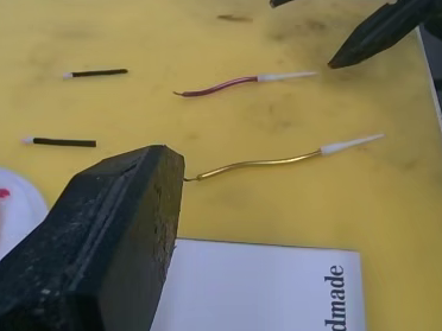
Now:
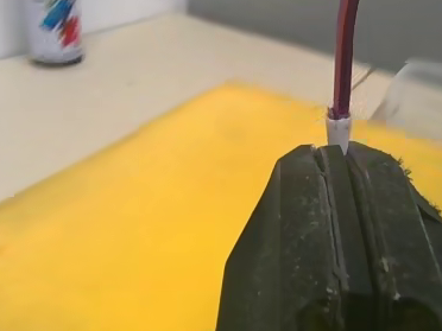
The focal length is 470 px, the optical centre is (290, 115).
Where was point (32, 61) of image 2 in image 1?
out of view
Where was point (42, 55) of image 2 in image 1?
out of view
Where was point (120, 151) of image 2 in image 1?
out of view
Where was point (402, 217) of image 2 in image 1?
on the gripper
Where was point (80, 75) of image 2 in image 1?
out of view
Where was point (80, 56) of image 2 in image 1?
out of view
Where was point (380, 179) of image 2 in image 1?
on the gripper
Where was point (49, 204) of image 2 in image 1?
out of view
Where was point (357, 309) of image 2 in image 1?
on the gripper
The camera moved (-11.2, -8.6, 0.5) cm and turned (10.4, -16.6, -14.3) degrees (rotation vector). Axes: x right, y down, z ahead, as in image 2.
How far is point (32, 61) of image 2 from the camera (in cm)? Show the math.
Match in image 1: out of view, so can't triangulate
Depth ≈ 57.2 cm
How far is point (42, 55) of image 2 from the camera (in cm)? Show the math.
Match in image 1: out of view, so can't triangulate
Depth ≈ 56.3 cm
